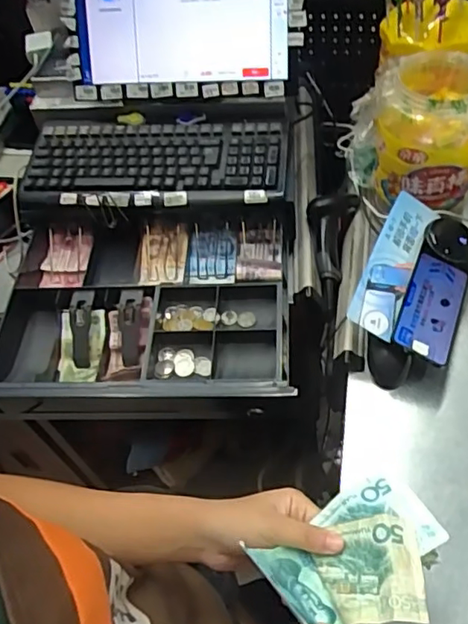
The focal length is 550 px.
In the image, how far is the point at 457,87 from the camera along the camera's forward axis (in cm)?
76.7

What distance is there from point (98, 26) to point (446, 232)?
603 mm

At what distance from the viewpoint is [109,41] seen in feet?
2.684

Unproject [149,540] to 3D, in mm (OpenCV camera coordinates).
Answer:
(-66, 180, 457)

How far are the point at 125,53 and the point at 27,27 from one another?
473 millimetres

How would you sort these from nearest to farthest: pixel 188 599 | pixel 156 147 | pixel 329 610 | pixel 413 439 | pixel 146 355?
pixel 329 610, pixel 188 599, pixel 413 439, pixel 146 355, pixel 156 147

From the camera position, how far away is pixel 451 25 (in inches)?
28.53

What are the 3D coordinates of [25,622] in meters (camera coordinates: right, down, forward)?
(-0.098, 0.146, 0.278)

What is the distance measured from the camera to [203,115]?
0.843m

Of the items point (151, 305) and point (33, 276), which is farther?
point (33, 276)

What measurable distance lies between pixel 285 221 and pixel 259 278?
101mm

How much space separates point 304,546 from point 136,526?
0.136m

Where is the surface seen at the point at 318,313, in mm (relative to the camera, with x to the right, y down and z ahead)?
(124, 1, 806)

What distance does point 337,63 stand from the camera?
45.09 inches

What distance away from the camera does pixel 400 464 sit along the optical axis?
65.0 cm

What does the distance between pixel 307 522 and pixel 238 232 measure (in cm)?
49.1

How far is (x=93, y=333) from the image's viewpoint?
0.761 meters

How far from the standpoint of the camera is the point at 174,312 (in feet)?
2.525

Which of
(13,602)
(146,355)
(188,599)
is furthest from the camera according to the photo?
(146,355)

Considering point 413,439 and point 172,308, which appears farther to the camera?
point 172,308

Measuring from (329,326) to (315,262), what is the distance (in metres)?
0.097

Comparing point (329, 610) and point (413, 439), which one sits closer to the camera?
point (329, 610)

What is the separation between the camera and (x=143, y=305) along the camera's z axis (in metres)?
0.758
